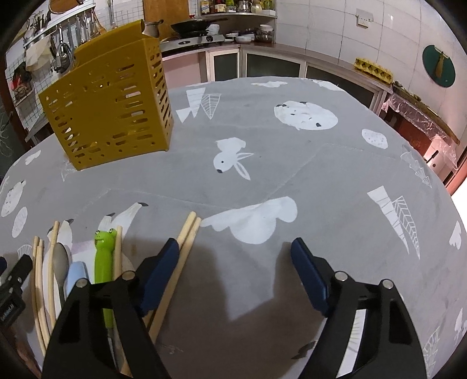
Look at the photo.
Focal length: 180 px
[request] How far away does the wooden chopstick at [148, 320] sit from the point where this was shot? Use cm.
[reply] 8.6 centimeters
